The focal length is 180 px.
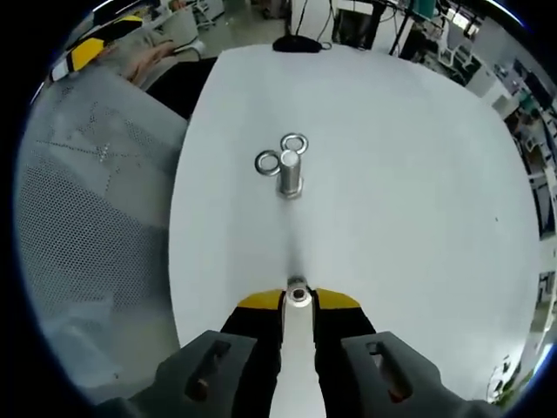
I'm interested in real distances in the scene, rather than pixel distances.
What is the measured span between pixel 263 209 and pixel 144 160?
20.1 cm

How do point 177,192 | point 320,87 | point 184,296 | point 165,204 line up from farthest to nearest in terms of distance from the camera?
1. point 320,87
2. point 165,204
3. point 177,192
4. point 184,296

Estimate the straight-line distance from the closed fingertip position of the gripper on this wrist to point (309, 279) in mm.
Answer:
56

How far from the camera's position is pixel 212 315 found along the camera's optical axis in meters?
0.167

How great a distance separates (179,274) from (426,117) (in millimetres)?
471

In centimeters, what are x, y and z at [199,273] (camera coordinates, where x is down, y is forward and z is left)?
(7.3, 18.0, 10.4)

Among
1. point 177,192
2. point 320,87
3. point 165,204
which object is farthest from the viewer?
point 320,87

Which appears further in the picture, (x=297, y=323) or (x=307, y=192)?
(x=307, y=192)

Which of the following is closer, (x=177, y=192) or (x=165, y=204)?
(x=177, y=192)

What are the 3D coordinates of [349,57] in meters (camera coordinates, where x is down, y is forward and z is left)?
(-0.341, 0.296, -0.131)

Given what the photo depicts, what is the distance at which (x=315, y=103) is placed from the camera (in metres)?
0.246

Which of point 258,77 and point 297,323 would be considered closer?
point 297,323

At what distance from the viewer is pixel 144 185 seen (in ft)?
0.674

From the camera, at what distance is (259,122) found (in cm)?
23.6

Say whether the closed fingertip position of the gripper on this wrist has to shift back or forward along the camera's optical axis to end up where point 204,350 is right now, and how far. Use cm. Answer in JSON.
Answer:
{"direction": "back", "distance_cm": 8.4}

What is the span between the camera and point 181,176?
214mm

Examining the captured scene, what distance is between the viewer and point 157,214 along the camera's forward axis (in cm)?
22.1

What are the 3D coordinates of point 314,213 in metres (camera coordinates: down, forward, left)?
(0.005, 0.199, -0.025)

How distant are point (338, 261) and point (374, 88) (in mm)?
309

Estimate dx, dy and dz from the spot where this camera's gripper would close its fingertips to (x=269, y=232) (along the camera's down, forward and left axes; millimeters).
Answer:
(-31, 66, 35)

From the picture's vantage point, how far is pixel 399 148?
0.225 metres

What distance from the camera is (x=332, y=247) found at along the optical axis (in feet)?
0.619

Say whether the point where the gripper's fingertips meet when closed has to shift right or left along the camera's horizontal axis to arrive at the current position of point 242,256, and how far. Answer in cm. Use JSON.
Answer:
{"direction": "left", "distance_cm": 6.3}

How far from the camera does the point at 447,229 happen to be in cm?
19.2

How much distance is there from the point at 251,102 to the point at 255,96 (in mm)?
16

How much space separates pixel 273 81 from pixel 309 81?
0.062 m

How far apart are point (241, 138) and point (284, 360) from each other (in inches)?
11.07
